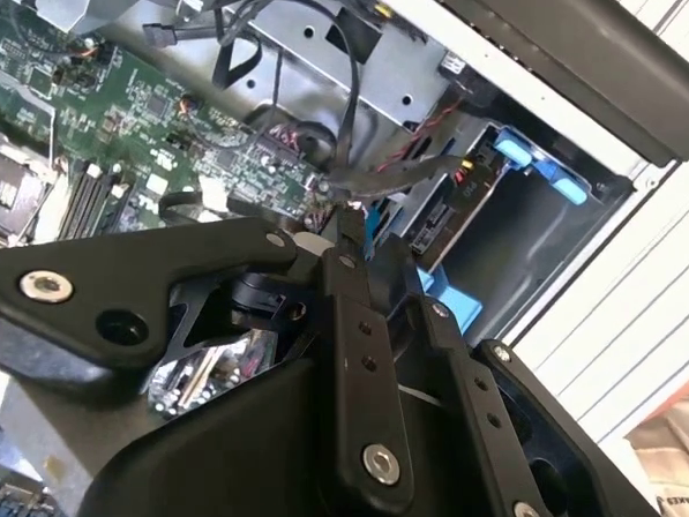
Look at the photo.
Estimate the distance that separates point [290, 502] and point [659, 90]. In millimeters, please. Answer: The estimated distance from point [659, 90] to point [290, 502] is 199mm.
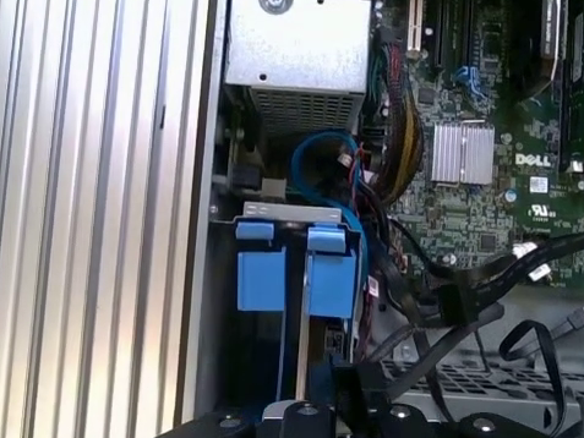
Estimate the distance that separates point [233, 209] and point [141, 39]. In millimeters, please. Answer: The estimated distance from point [141, 39] to point [233, 209] is 223mm.
